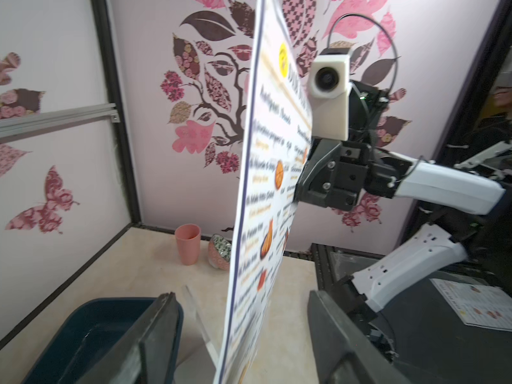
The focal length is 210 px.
The distance from the fingertips to the menu at pixel (279, 112) is 3 inches.
